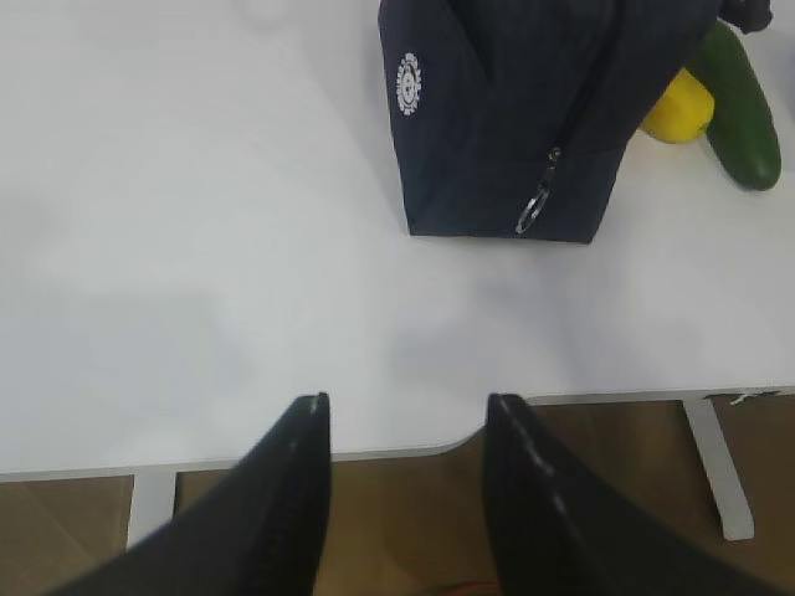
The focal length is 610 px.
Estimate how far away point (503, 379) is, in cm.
36.4
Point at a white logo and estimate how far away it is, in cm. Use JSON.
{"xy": [410, 75], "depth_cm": 37.2}
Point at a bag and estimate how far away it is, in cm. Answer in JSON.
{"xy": [519, 98], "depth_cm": 30.1}
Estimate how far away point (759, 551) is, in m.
1.058
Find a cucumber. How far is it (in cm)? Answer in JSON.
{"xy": [740, 133], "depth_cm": 46.9}
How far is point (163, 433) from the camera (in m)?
0.318
